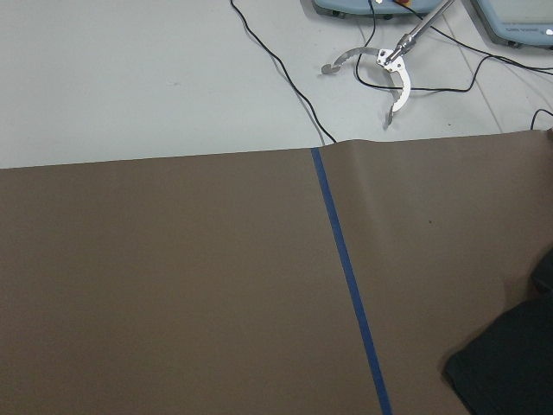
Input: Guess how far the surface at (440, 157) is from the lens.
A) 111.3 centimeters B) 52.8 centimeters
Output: B) 52.8 centimeters
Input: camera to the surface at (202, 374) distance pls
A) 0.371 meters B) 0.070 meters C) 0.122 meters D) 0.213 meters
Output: A) 0.371 meters
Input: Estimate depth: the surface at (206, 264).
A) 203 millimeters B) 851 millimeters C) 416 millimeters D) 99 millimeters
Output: C) 416 millimeters
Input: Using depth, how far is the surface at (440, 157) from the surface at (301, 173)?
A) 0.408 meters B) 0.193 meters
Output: B) 0.193 meters
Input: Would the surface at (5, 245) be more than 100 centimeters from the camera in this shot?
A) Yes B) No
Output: B) No
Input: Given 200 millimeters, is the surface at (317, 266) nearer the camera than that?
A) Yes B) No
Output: B) No
